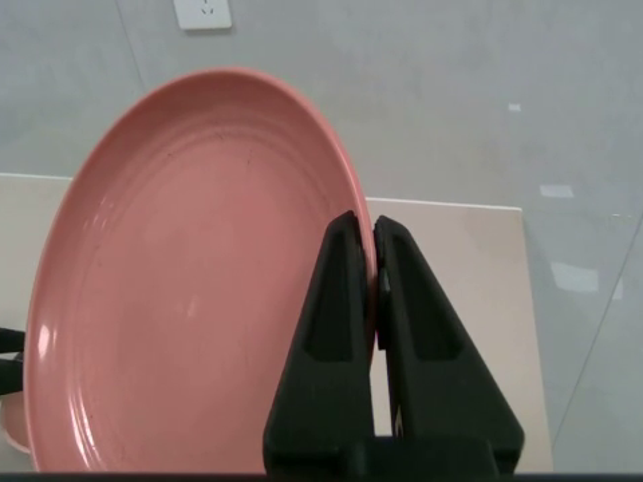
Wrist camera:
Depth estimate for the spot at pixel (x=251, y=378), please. 0.149 meters
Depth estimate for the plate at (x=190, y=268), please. 0.175 meters
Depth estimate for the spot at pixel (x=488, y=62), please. 0.558 meters
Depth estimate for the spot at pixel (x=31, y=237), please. 0.719 meters
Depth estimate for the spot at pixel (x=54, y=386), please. 0.183 meters
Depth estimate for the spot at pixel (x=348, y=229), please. 0.112 meters
